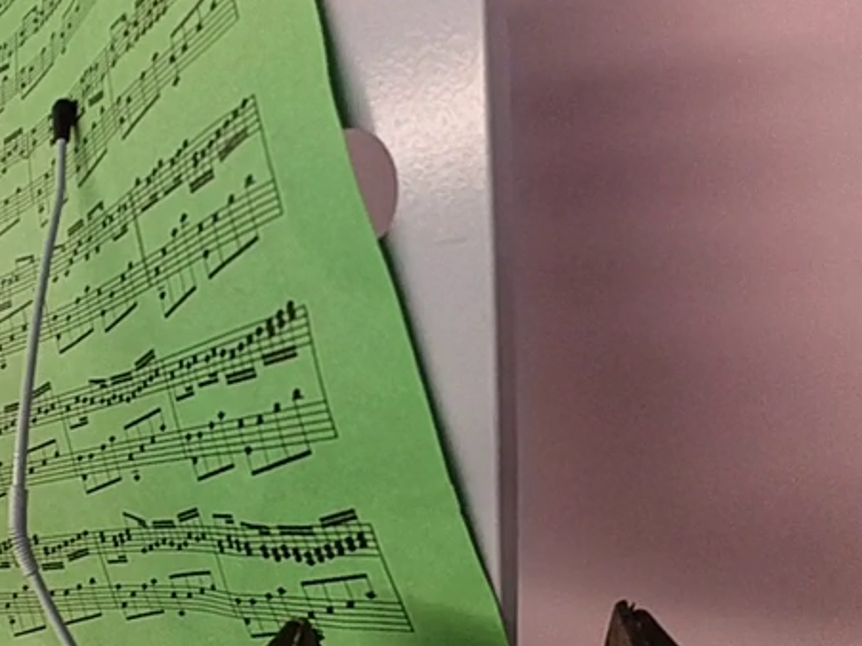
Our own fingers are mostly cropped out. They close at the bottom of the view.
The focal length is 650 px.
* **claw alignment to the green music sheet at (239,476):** left: 4.3cm, up: 0.8cm
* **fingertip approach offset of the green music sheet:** 3.2cm
